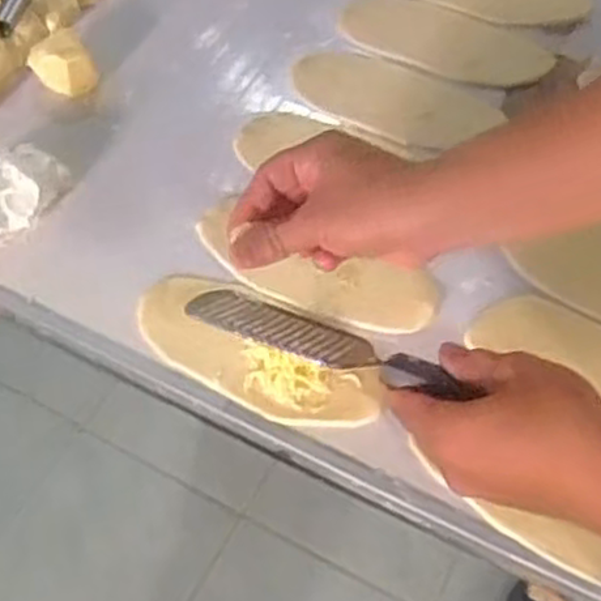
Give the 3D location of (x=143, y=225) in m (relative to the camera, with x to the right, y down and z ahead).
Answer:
(-0.122, -0.059, 0.701)

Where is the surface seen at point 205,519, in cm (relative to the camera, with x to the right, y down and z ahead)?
(-13.9, 32.2, 139.0)

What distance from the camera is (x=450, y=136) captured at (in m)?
0.694

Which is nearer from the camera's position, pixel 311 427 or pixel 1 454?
pixel 311 427

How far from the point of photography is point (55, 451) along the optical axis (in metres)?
1.484

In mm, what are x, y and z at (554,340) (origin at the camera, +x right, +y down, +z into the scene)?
(166, 26, 585)

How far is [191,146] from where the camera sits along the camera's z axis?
71.5cm

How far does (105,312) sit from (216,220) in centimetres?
11.0

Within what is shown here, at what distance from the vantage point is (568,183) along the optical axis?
469mm

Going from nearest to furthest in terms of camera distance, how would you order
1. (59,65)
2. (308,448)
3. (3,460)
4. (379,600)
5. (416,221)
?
(416,221) < (308,448) < (59,65) < (379,600) < (3,460)

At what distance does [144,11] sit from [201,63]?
0.290ft

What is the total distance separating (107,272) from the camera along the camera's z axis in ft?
2.254

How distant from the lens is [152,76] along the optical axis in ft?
2.479

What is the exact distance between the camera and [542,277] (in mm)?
604

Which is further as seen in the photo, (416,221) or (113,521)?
(113,521)

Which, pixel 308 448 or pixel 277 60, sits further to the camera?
pixel 277 60

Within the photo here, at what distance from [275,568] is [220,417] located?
80.8cm

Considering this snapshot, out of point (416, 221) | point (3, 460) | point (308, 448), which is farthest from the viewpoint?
point (3, 460)

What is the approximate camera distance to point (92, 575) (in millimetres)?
1383

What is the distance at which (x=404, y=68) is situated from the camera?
72.9 cm

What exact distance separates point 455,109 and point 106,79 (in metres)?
0.292

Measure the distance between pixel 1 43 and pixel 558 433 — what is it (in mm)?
572

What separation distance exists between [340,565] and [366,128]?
2.655ft
